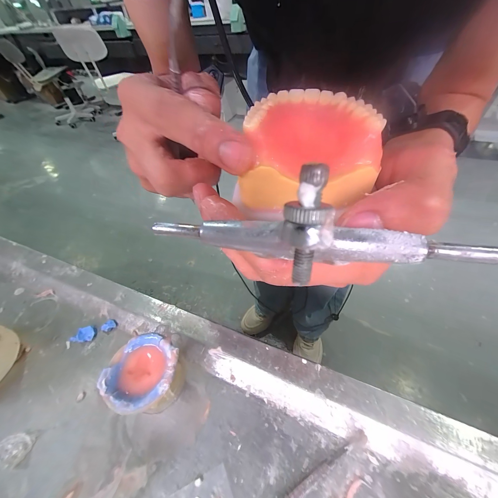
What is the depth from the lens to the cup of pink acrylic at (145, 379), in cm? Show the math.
Edge pixels: (97, 380), (184, 380)
Physical size parallel to the image plane: about 6.1 cm
Apparent size = 184 - 97 = 87 px
Focal length: about 220 px
Distance = focal length * physical size / apparent size = 220 * 6.1 / 87 = 15.4 cm
